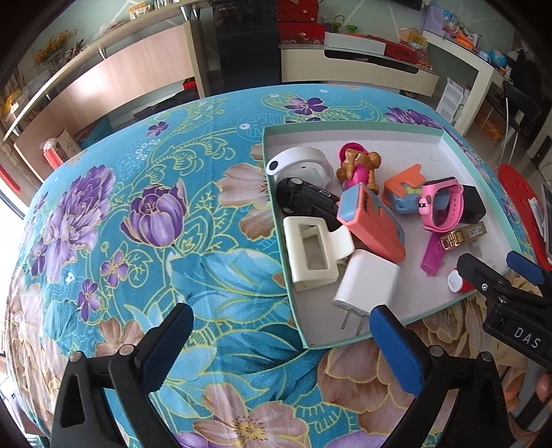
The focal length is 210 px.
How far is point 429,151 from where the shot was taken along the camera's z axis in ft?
0.79

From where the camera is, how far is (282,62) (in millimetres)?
875

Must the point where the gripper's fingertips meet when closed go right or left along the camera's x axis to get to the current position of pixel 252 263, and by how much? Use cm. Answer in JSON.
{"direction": "left", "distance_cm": 2.2}

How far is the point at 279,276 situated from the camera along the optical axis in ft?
0.56

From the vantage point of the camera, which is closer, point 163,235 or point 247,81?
point 163,235

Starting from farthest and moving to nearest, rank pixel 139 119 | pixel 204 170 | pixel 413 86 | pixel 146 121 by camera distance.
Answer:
pixel 413 86 > pixel 139 119 > pixel 146 121 > pixel 204 170

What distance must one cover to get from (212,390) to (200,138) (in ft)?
0.96

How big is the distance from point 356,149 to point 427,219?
10.0 cm

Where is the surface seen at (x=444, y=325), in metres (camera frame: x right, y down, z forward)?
(0.148, 0.074, 0.138)

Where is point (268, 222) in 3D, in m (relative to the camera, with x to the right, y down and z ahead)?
(-0.011, -0.019, 0.193)

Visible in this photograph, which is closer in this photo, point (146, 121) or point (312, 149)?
point (312, 149)

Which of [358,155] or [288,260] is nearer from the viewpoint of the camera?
[288,260]

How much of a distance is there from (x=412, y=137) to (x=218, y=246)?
30.4 centimetres

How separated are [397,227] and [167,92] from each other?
166.5 cm

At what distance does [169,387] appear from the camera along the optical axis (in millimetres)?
124

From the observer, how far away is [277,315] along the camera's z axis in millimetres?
155

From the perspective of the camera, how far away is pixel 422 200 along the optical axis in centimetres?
15.3

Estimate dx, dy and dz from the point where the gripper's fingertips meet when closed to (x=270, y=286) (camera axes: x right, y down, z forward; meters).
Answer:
(-0.007, 0.000, 0.034)

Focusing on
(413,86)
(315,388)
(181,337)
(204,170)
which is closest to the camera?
(181,337)

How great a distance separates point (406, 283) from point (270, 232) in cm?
13.0

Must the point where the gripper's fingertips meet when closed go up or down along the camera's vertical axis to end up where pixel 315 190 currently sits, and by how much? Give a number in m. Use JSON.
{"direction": "up", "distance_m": 0.078}

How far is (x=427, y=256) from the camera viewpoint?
0.16m

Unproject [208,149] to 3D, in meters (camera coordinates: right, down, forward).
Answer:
(-0.093, -0.121, 0.244)

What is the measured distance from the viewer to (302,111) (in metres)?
0.28

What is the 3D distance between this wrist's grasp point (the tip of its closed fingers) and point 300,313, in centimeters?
3.4

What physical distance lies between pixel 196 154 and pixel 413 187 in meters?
0.26

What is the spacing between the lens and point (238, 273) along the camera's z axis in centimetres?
17.1
